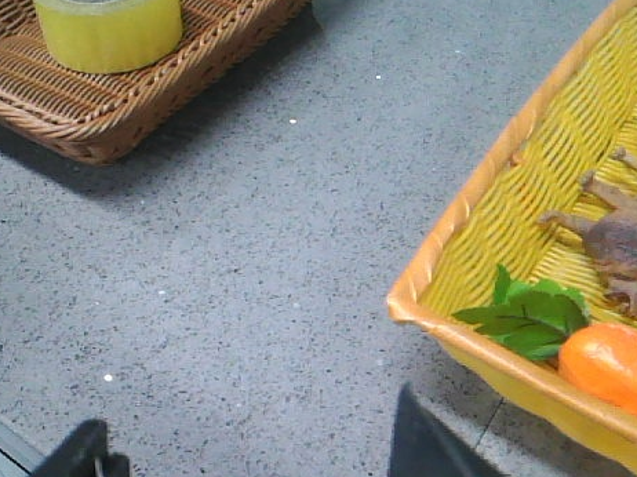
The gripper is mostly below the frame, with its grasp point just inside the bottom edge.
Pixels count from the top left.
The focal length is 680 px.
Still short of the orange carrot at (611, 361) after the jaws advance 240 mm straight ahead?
No
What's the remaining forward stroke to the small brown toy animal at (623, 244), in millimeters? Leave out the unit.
245
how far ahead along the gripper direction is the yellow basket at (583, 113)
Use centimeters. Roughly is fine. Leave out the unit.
34
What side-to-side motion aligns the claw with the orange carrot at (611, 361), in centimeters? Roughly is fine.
16 to the right
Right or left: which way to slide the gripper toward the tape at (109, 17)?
left
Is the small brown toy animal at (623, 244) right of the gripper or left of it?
right
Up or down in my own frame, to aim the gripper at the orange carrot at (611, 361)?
down
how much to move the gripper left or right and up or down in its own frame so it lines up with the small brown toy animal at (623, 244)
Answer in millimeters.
195 to the right / 39 down
